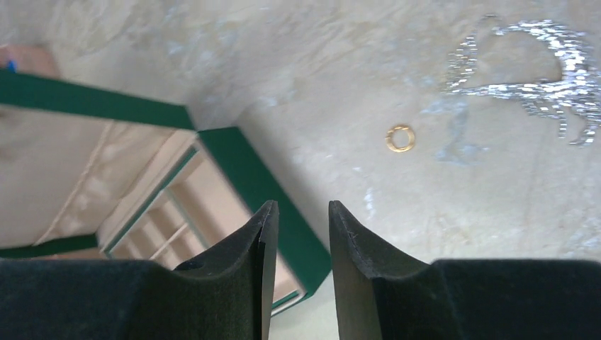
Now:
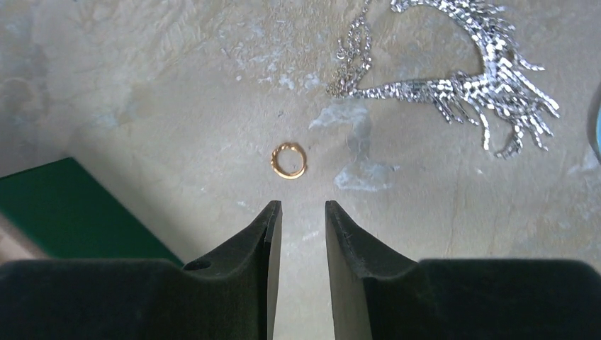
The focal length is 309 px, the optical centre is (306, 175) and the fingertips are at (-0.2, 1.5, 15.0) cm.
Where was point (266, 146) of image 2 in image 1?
[385, 127]
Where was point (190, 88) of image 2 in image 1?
[335, 82]
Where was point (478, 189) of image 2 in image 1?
[553, 170]
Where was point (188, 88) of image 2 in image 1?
[334, 82]
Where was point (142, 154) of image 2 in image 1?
[289, 127]
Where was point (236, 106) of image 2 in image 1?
[367, 96]
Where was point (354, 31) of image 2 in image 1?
[464, 47]
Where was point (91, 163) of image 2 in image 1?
[250, 131]
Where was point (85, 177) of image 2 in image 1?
[245, 141]
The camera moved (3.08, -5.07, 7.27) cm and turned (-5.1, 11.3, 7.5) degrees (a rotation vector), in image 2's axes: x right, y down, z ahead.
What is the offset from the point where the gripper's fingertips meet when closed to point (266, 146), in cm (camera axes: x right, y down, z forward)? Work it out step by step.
Match in image 1: (385, 127)
Lens distortion: small
With the camera's turn undone = (385, 127) rotated by (5.1, -11.3, -7.5) degrees = (315, 94)
Disparity in y = 94 - 146 = -52 px
Pixels from centre = 94 - 175 = -81 px
Depth = (focal length * move down - pixels from centre * move ahead) / disparity = (309 * (-5.07) - (-81) * 7.27) / (-52) = (-1566.63 - (-588.87)) / (-52) = -977.76 / (-52) = 18.8 cm
Right of the camera = (x - centre x) * depth / focal length = (266 - 306) * 18.8 / 309 = -2.4 cm
Down from the camera = (y - centre y) * depth / focal length = (146 - 175) * 18.8 / 309 = -1.8 cm
Offset = (right, down, depth) - fingertips = (-2.4, -1.8, 18.8) - (-0.2, 1.5, 15.0) = (-2.2, -3.3, 3.8) cm
Between the fingers? no
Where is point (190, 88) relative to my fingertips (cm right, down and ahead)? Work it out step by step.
Match in image 1: (335, 82)
Lens distortion: small
With the camera's turn undone = (335, 82) rotated by (5.1, -11.3, -7.5) degrees = (259, 51)
Disparity in x = 259 - 190 = 69 px
Pixels from centre = 259 - 306 = -47 px
Depth = (focal length * move right - pixels from centre * move ahead) / disparity = (309 * 3.08 - (-47) * 7.27) / 69 = (951.72 - (-341.69)) / 69 = 1293.41 / 69 = 18.7 cm
Right of the camera = (x - centre x) * depth / focal length = (190 - 306) * 18.7 / 309 = -7.0 cm
Down from the camera = (y - centre y) * depth / focal length = (88 - 175) * 18.7 / 309 = -5.3 cm
Offset = (right, down, depth) - fingertips = (-7.0, -5.3, 18.7) - (-0.2, 1.5, 15.0) = (-6.8, -6.8, 3.7) cm
Between the fingers? no
